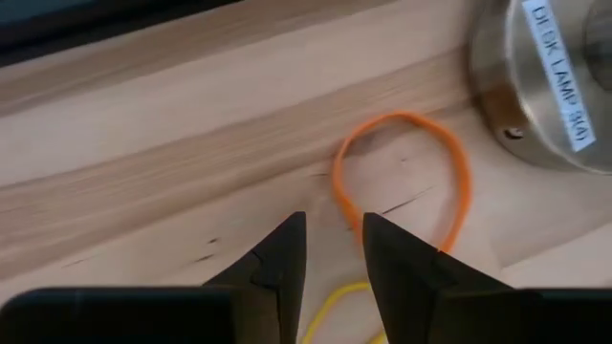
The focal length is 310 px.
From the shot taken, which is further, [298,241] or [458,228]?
[458,228]

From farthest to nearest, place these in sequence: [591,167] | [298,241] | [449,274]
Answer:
[591,167] → [298,241] → [449,274]

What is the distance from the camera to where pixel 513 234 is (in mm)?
125

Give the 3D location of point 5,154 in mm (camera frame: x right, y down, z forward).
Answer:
(-101, -7, 102)

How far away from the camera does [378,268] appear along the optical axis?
93mm

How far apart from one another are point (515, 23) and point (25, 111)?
168 millimetres

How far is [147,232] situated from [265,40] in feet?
0.265

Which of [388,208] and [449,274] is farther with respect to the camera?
[388,208]

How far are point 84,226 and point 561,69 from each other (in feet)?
0.561

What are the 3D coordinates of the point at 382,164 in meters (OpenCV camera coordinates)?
(0.028, -0.004, 0.119)

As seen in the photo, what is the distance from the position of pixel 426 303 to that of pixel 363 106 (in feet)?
0.250

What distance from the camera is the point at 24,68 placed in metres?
0.103

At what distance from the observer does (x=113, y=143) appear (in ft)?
0.349

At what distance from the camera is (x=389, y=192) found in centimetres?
11.9

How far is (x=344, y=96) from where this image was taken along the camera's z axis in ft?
0.386

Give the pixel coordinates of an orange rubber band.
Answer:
(459, 182)

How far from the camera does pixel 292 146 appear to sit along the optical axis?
11.4 cm

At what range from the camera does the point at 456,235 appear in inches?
4.76

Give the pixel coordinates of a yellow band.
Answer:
[337, 305]
